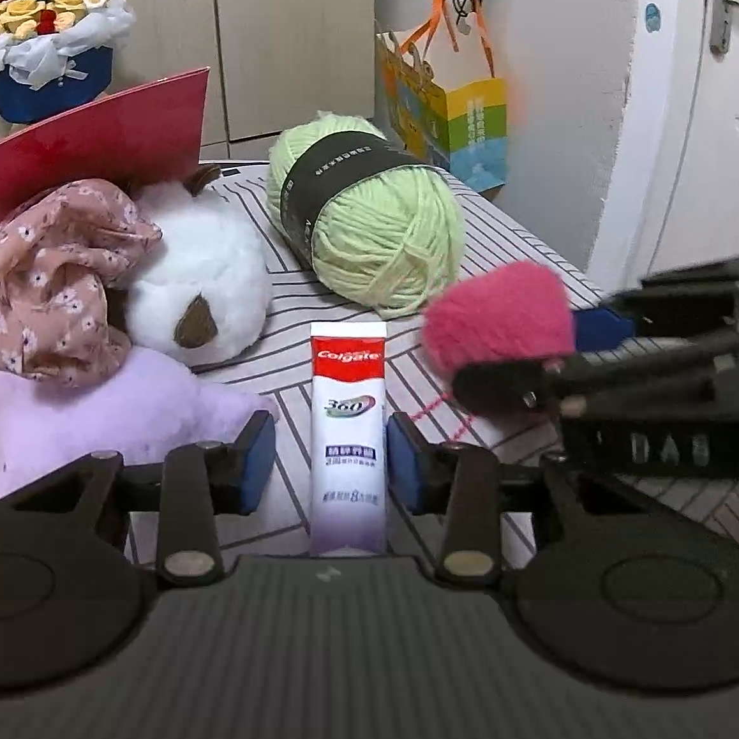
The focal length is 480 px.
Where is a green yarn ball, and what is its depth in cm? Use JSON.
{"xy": [372, 228], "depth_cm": 19.8}
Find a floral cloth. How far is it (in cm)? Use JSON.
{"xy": [59, 285], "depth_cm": 11.9}
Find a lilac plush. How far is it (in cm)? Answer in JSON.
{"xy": [97, 425], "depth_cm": 12.5}
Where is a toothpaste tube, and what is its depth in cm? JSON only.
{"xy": [350, 432], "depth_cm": 14.6}
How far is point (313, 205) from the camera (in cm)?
20.8
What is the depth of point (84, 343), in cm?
12.1
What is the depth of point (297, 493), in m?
0.15
